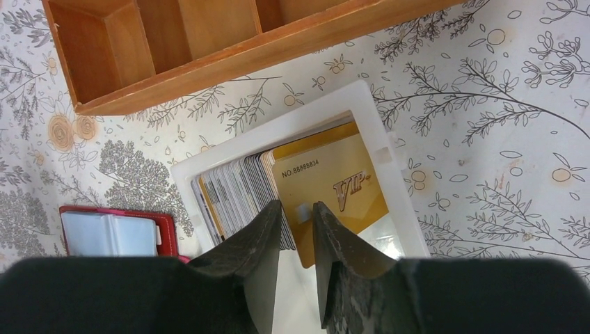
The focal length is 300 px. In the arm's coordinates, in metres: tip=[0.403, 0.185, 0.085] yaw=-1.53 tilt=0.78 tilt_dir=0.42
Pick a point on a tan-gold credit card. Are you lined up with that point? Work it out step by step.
Tan-gold credit card: at (326, 174)
Where the gripper would land, going straight down: (296, 207)
Error right in the image ≈ 0.013 m
Error up in the image ≈ 0.015 m
Image right, in the arm's axes = (cos(yaw), sin(yaw)) = (cos(-1.53), sin(-1.53)) = (0.041, -0.999)
Image up, in the arm's axes = (-sin(yaw), cos(yaw)) = (0.999, 0.041)
Move = error right × image right + error up × image up = 0.013 × (0.041, -0.999) + 0.015 × (0.999, 0.041) = (0.016, -0.012) m
New position = tip + move = (0.403, 0.185) + (0.016, -0.012) = (0.419, 0.173) m
Length of the move = √(0.016² + (-0.012)²) = 0.02000 m
Lined up (within 0.02 m)? 0.02000 ≥ 0.02, so no
